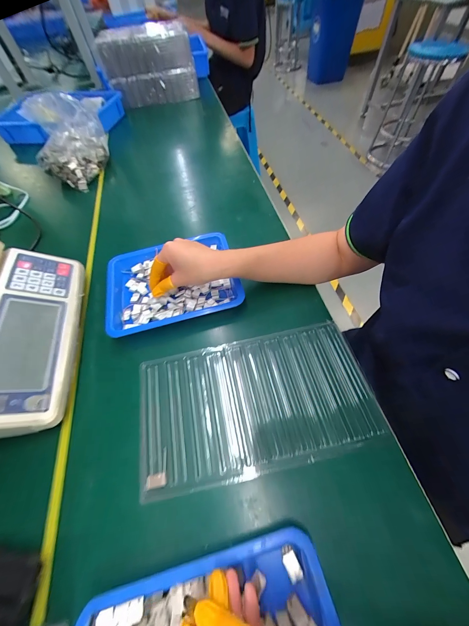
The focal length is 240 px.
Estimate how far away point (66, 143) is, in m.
0.547
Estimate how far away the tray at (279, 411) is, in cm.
31.7
